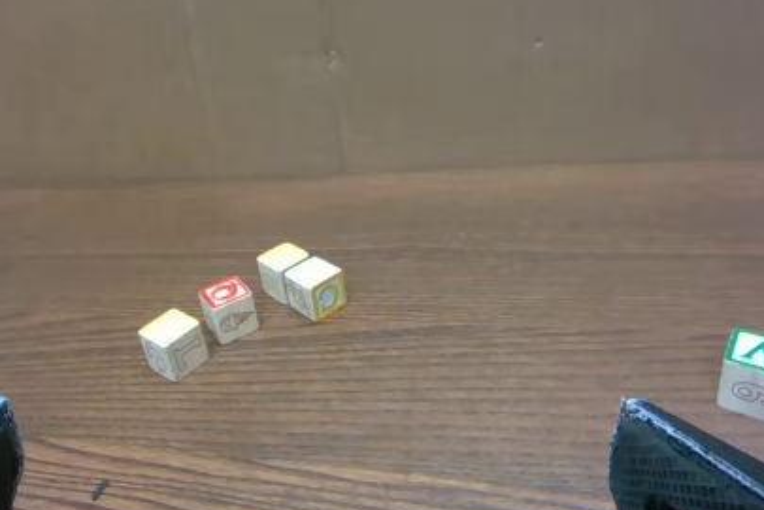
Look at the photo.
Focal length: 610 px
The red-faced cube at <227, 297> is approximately 3.3 cm in width.
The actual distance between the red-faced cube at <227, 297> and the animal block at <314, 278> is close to 6.1 cm.
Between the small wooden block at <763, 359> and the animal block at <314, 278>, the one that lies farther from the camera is the animal block.
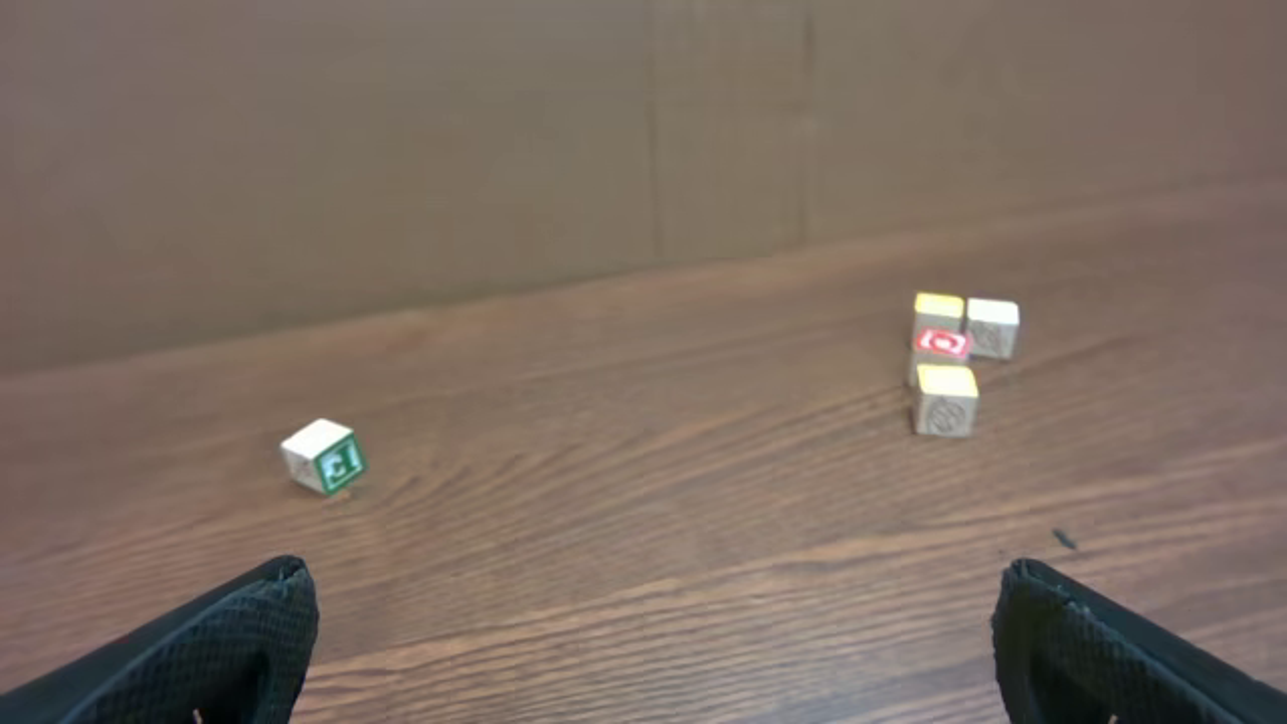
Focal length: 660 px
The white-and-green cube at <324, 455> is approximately 4.1 cm in width.
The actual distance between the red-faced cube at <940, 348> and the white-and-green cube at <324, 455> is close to 37.2 cm.
